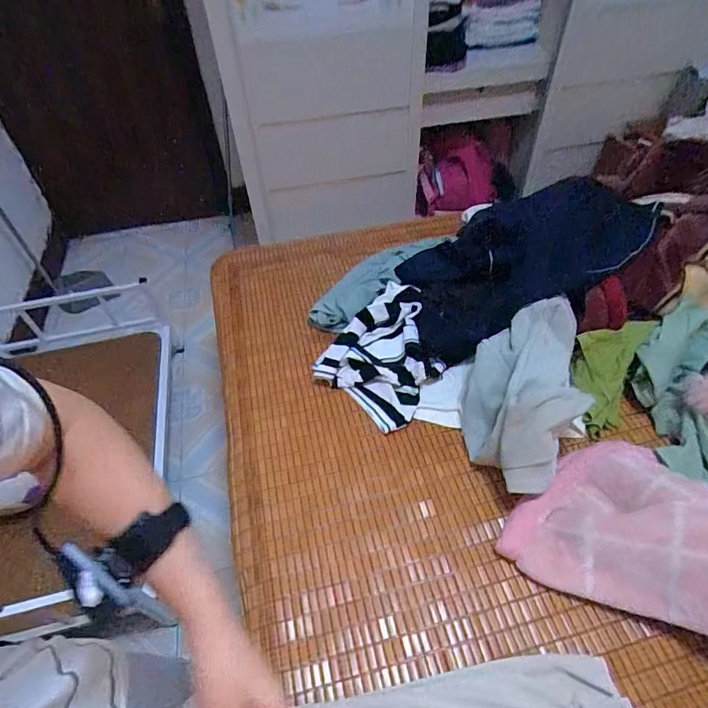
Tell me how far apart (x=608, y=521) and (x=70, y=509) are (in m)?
0.76

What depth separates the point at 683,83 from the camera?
195.0 centimetres

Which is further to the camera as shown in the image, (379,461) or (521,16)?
(521,16)

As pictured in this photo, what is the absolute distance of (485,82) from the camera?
1938 mm

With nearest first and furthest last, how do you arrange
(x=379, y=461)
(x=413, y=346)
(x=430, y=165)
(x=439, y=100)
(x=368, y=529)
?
(x=368, y=529) < (x=379, y=461) < (x=413, y=346) < (x=439, y=100) < (x=430, y=165)

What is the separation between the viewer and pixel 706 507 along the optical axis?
67.3 centimetres

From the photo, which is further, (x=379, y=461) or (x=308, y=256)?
(x=308, y=256)

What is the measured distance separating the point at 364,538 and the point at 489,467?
274 mm

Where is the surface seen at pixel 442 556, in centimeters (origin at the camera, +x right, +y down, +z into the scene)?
(15.2, 34.9, 76.2)

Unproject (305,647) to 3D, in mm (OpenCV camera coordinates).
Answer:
(-74, 450, 676)

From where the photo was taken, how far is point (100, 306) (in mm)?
1876

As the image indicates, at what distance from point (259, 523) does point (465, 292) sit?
0.72 m

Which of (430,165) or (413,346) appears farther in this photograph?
(430,165)

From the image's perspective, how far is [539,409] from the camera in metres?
0.73

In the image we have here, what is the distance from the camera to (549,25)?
1.84 meters

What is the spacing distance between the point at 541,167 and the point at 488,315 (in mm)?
1610

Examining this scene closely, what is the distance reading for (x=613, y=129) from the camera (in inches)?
83.41

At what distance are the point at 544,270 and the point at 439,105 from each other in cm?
122.3

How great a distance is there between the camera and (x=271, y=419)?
953 mm

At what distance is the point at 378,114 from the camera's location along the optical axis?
186.4cm

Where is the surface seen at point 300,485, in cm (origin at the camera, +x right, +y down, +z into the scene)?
(-10.2, 25.2, 84.4)

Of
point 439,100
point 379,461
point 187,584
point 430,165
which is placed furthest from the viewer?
point 430,165

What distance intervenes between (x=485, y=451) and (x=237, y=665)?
62.8 centimetres
